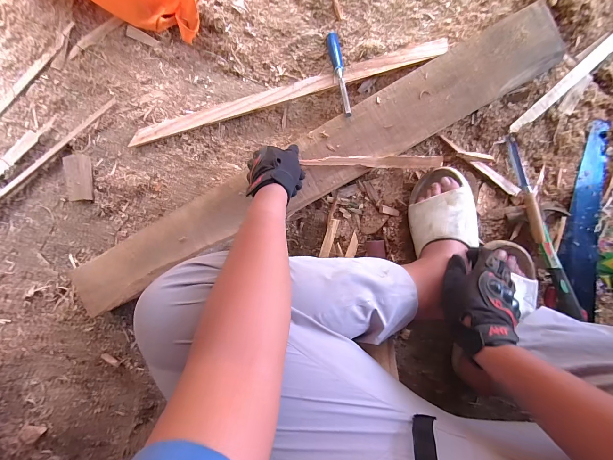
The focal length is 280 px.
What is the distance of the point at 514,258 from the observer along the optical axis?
0.549 metres

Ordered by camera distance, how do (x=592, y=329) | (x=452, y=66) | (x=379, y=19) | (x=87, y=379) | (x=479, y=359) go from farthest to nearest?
(x=87, y=379), (x=379, y=19), (x=452, y=66), (x=592, y=329), (x=479, y=359)

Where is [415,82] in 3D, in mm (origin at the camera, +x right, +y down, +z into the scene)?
(207, -280, 532)

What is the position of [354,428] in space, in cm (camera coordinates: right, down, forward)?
(5.8, 23.8, 33.6)

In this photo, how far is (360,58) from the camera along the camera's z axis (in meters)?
0.609

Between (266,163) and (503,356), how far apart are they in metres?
0.397

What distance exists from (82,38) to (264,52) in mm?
436

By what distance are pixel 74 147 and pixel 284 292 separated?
2.197ft

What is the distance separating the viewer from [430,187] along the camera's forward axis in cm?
55.4

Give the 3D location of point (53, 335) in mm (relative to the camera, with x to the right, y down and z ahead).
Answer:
(-614, 257, 679)

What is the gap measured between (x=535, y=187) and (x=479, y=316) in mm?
362

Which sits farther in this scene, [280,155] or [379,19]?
[379,19]

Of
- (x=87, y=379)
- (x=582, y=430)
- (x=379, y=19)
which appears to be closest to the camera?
(x=582, y=430)

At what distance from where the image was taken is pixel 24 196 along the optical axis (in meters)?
0.685

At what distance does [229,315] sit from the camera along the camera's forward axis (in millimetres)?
284

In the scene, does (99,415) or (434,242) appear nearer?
(434,242)

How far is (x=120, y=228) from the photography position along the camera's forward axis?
2.177 ft

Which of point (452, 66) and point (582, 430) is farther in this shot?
point (452, 66)

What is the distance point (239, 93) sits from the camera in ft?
2.137

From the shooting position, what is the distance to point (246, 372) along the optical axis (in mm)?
261

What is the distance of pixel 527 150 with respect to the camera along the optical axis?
1.858 ft

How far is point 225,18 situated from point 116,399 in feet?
3.054

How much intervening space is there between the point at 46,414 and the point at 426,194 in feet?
3.322
